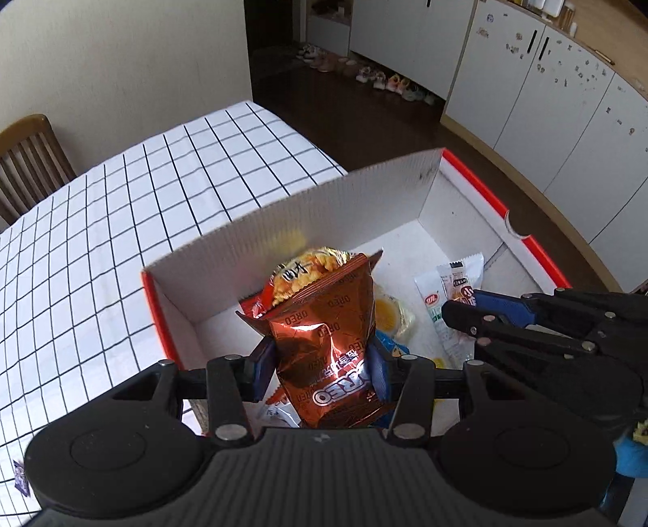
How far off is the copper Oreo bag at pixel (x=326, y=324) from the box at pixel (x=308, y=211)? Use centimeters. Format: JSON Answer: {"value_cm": 11.4}
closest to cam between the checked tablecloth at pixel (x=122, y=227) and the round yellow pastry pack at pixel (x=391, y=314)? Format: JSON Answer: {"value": "round yellow pastry pack"}
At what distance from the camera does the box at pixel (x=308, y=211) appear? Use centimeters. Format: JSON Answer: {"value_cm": 22.5}
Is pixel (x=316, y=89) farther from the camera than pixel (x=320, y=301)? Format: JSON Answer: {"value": true}
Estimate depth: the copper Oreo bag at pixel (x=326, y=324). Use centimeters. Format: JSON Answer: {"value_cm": 13.4}
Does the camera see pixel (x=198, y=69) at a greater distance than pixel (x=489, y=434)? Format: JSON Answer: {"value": true}
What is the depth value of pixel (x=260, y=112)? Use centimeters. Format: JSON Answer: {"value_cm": 43.5}
